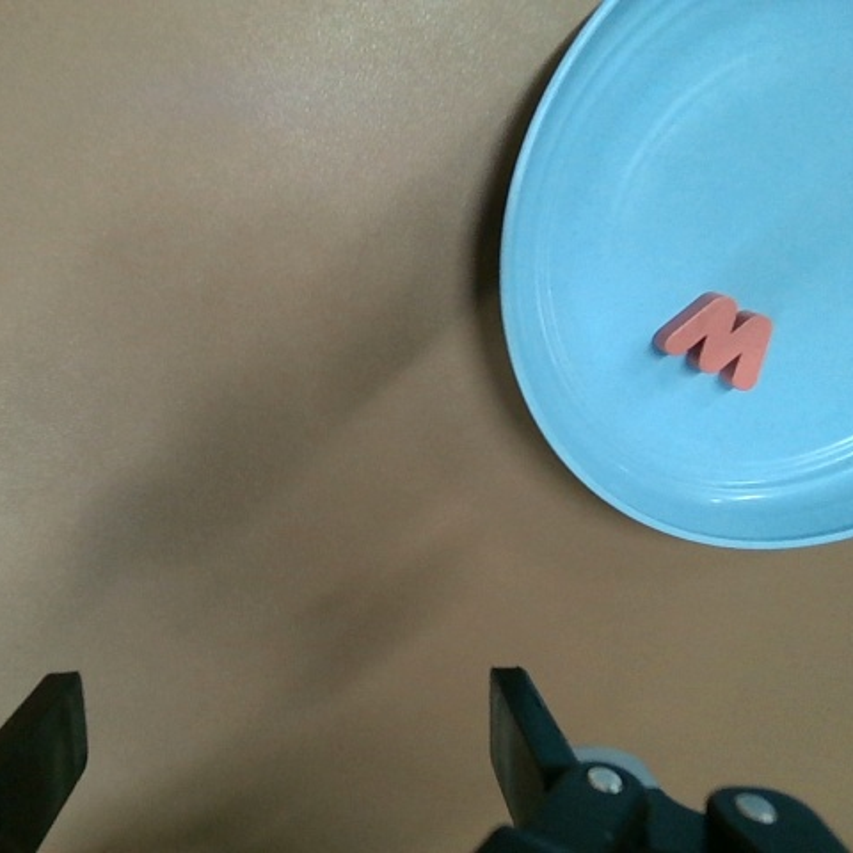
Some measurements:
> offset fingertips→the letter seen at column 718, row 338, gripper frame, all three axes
Right: 135 mm / up: 82 mm / forward: 65 mm.
